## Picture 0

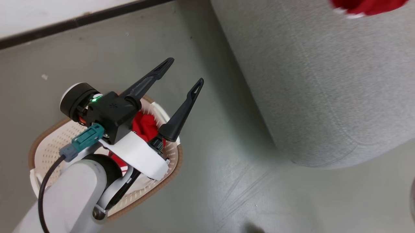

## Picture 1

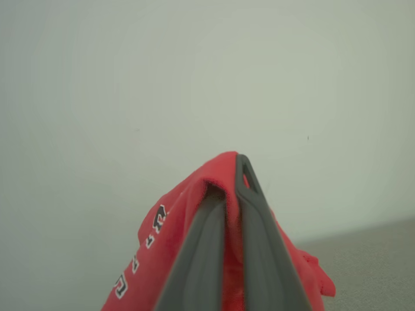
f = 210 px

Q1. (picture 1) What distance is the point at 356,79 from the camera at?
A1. roughly 16.2 inches

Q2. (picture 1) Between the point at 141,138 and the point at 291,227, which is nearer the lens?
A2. the point at 141,138

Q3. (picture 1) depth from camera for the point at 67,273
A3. roughly 17.3 inches

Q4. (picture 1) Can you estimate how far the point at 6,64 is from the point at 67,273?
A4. roughly 15.3 inches

